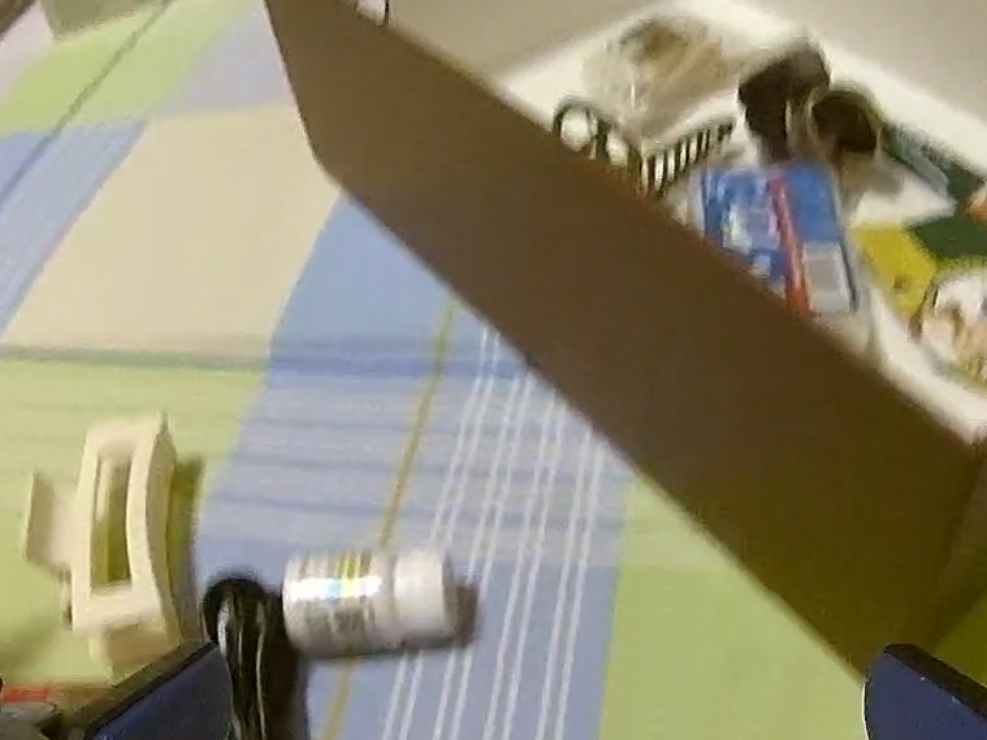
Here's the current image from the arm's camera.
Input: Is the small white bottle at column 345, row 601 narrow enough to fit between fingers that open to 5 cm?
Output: Yep.
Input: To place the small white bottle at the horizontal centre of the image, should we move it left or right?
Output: Right.
